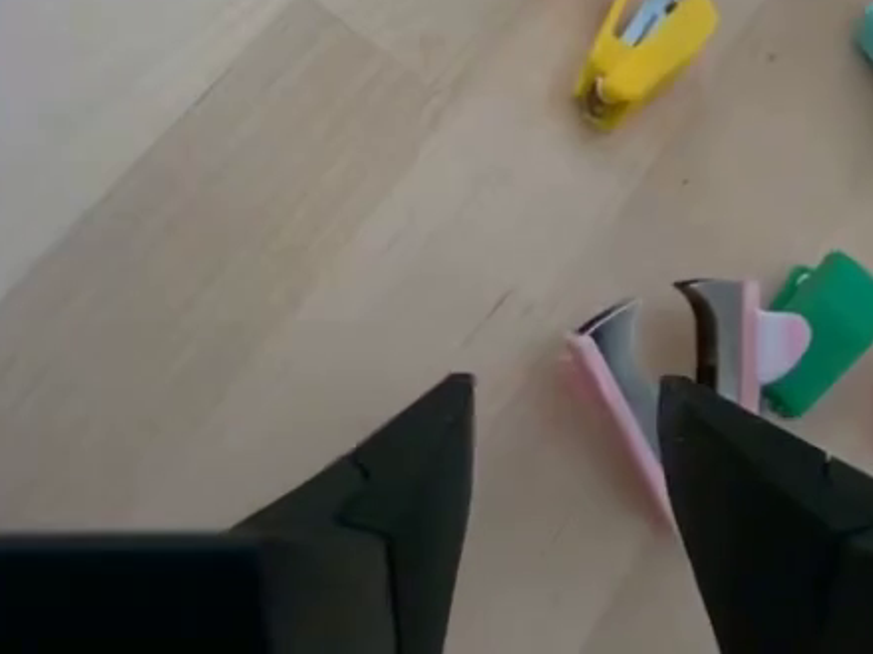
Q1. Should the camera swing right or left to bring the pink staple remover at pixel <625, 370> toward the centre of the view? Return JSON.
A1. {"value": "right"}

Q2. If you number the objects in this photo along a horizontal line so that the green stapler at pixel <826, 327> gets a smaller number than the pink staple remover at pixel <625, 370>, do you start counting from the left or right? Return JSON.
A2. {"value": "right"}

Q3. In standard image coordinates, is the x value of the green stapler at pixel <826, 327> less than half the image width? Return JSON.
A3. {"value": "no"}

